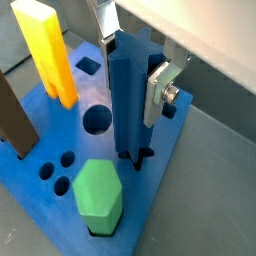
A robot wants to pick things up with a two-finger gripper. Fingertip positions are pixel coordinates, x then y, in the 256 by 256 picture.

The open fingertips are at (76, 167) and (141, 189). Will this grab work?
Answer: Yes

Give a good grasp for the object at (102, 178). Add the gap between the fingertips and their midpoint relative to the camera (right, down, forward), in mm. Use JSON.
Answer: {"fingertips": [[71, 220], [129, 185]], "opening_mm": 60, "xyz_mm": [-23, 55, 152]}

